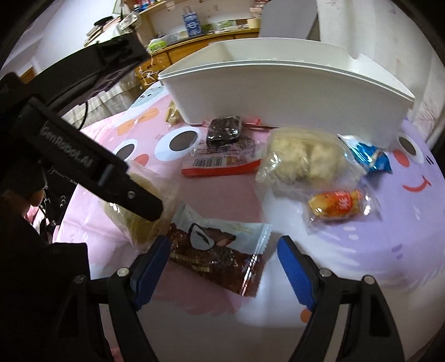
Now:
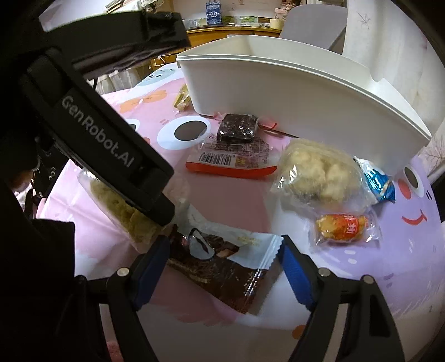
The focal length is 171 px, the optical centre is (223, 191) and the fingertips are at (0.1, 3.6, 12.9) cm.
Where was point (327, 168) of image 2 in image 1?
[310, 150]
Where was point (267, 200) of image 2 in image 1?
[257, 190]
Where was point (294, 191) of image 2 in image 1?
[278, 176]
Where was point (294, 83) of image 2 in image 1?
[275, 78]
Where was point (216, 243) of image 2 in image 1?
[215, 234]
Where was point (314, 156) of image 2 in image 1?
[294, 141]
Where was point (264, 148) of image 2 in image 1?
[251, 144]
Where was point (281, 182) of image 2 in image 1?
[264, 170]
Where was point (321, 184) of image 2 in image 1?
[303, 166]
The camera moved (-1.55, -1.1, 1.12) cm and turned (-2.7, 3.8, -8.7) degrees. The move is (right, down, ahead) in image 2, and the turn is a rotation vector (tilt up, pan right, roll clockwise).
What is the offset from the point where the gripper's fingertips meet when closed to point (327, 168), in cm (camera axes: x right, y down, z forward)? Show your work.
In image 1: (310, 150)
Lens distortion: too large to triangulate
Estimated depth: about 11.5 cm
Right of the camera: about 8.2 cm
Down from the camera: about -1.8 cm
From the fingertips = (right, down, depth) - fingertips = (8.2, -1.8, 11.5) - (0.1, 3.6, 12.9) = (8.1, -5.4, -1.4) cm
Would closing now pinch that exact spot? no
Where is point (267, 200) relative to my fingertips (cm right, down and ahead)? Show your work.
In image 1: (257, 190)
Lens distortion: small
With the camera's turn undone = (257, 190) rotated by (2.7, -3.8, 8.7) degrees = (246, 186)
Parallax in x = 246 - 267 = -21 px
Pixels from centre = 246 - 223 = 23 px
Depth = (focal length * move right - pixels from centre * move ahead) / parallax = (171 * (-1.55) - 23 * 1.12) / (-21) = (-265.05 - 25.76) / (-21) = -290.81 / (-21) = 13.8 cm
Right of the camera = (x - centre x) * depth / focal length = (267 - 223) * 13.8 / 171 = 3.6 cm
Down from the camera = (y - centre y) * depth / focal length = (200 - 191) * 13.8 / 171 = 0.7 cm
From the fingertips = (right, down, depth) - fingertips = (3.6, 0.7, 13.8) - (0.1, 3.6, 12.9) = (3.5, -2.9, 0.9) cm
Would closing now pinch that exact spot? no
